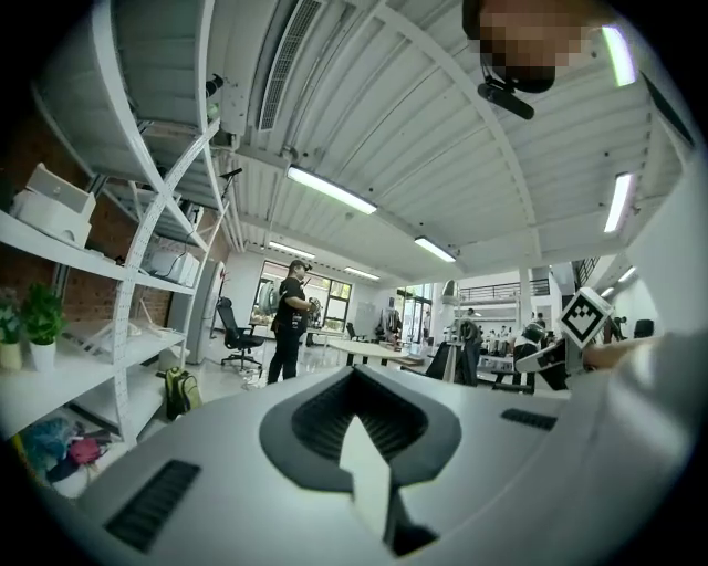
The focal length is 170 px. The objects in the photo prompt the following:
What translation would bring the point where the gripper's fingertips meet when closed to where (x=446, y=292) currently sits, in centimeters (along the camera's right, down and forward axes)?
(24.6, -3.2, 31.0)

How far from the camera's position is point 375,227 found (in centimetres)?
303.9

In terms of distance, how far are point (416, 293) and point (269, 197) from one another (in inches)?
170.58

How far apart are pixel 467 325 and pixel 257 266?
450.1 centimetres

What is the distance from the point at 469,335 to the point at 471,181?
1869 millimetres

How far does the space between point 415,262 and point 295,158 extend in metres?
3.664

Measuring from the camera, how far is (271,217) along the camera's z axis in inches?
119.43

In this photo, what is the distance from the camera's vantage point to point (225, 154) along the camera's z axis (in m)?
1.267

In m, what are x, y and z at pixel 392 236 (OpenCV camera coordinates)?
(0.790, -0.981, 3.247)

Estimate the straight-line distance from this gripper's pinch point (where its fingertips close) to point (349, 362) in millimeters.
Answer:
1879

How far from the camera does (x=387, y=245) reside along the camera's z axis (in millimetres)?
3677

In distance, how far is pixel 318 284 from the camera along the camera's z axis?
4.438m

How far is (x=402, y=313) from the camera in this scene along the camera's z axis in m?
4.673

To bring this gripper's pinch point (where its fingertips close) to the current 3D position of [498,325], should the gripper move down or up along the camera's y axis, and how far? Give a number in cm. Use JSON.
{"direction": "down", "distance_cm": 90.4}

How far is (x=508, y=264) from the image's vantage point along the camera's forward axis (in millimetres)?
3014

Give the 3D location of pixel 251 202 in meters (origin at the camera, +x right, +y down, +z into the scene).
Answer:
(-1.871, -1.516, 2.637)

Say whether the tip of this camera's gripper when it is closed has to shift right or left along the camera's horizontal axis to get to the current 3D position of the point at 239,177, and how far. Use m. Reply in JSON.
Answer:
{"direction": "left", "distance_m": 1.747}

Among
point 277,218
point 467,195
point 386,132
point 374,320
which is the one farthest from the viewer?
point 374,320

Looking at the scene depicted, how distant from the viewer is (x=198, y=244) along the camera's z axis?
1.066 meters

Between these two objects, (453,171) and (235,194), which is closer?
(453,171)

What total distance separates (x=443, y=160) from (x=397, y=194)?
2.535ft

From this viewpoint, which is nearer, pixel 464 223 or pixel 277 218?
pixel 464 223

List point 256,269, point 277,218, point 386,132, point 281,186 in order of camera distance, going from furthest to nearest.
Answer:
point 256,269 > point 277,218 > point 281,186 > point 386,132

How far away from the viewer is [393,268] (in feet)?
15.641

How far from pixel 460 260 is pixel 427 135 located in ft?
10.524

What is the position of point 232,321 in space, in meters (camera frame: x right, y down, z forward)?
(-1.910, 0.584, 2.299)

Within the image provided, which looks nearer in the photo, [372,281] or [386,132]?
[386,132]
